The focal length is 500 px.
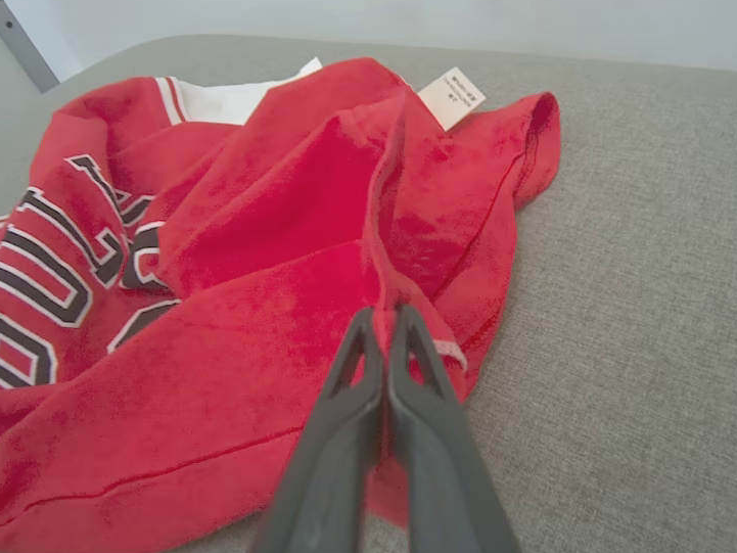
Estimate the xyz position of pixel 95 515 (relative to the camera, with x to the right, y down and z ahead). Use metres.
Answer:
(-0.093, 0.082, 0.170)

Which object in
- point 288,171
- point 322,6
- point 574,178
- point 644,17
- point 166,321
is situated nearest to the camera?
point 166,321

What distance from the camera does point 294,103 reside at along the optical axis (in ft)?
0.879

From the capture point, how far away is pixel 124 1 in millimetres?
849

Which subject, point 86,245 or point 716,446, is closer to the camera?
point 716,446

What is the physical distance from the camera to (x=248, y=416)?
170 mm

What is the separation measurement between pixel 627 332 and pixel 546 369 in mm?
32

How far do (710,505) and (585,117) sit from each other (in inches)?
8.77

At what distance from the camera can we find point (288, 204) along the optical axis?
219mm

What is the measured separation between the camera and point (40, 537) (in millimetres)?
175

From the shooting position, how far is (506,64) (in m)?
0.379

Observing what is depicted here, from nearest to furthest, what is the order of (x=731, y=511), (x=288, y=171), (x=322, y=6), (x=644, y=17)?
(x=731, y=511), (x=288, y=171), (x=644, y=17), (x=322, y=6)

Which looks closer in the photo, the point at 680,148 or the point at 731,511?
the point at 731,511

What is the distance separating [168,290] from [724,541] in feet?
0.742

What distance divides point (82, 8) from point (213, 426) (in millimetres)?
1021

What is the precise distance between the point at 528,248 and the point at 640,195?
0.059m

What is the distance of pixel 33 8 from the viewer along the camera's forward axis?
1021 millimetres

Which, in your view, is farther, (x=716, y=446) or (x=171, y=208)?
(x=171, y=208)

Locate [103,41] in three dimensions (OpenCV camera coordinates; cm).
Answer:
(-47.3, -42.3, 95.4)

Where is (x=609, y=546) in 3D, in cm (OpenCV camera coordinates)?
(6.7, 7.5, 12.8)

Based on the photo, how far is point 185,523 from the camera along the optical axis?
166 mm

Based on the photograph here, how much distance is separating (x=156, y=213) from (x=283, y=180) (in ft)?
0.261

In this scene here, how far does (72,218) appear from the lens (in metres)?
0.250
